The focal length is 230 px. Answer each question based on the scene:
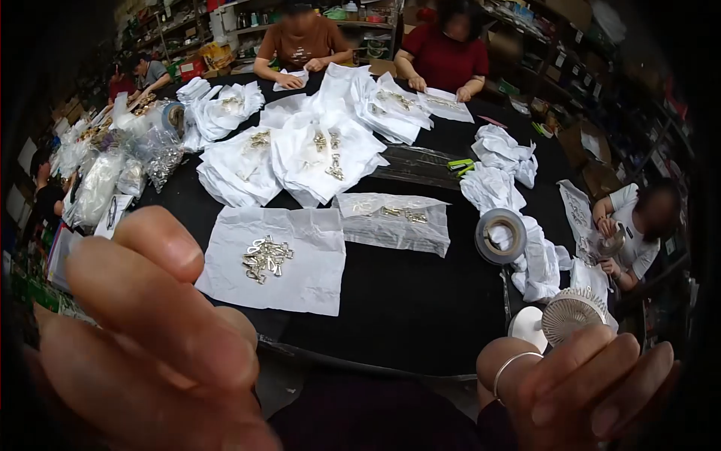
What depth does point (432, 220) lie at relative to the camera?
0.557m

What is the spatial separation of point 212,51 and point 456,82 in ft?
8.551

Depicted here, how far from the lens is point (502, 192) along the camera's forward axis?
22.17 inches

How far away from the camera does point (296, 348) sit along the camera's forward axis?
1.273ft

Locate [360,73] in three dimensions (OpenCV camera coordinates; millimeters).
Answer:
(23, -547, 711)

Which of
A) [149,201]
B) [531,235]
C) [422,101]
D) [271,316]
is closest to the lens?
[271,316]

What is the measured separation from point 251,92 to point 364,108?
0.503 m

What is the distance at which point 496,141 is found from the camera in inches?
26.12

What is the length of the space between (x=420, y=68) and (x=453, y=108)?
0.294 meters

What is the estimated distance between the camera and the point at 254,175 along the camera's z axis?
54.7 centimetres

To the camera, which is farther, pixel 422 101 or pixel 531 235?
pixel 422 101

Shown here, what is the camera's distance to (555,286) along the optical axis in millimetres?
418

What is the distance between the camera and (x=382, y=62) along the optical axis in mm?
1859

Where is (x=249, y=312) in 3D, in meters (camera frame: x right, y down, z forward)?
(-0.218, 0.184, 0.418)

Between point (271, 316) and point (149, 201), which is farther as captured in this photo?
point (149, 201)

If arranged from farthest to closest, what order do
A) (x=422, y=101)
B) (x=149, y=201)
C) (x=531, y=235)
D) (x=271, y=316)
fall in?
(x=422, y=101), (x=149, y=201), (x=531, y=235), (x=271, y=316)

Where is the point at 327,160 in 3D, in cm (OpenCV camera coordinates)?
(-7.2, -17.2, 60.5)

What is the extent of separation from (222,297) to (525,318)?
2.276 feet

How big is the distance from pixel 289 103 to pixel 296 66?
0.696 m

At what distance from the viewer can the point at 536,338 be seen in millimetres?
364

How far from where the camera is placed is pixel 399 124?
0.710m

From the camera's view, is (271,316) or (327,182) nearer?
(271,316)

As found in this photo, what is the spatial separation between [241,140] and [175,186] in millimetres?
343
